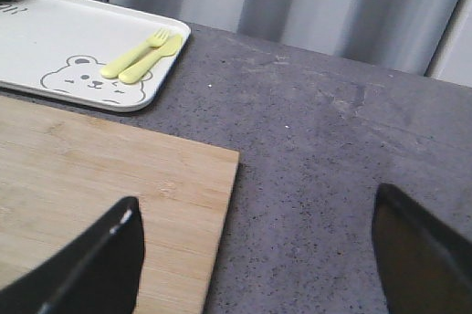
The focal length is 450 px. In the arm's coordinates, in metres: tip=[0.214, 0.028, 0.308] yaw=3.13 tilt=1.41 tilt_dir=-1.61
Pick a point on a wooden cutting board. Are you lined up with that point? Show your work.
Wooden cutting board: pixel (46, 168)
Spot straight below the gripper: below the picture
Error right in the picture ≈ -0.148 m
Error up in the picture ≈ 0.209 m
Picture right, in the arm's axes = (cos(yaw), sin(yaw)) = (cos(3.13), sin(3.13)) = (-1.000, 0.012)
Picture up, in the arm's axes = (-sin(yaw), cos(yaw)) = (-0.012, -1.000)
Move = error right × picture right + error up × picture up = -0.148 × (-1.000, 0.012) + 0.209 × (-0.012, -1.000) = (0.145, -0.211) m
Goal = tip + move = (0.214, 0.028) + (0.145, -0.211) = (0.359, -0.183) m
Length of the move = √(0.145² + (-0.211)²) = 0.256 m
Lined up (within 0.02 m)? 0.256 ≥ 0.02, so no
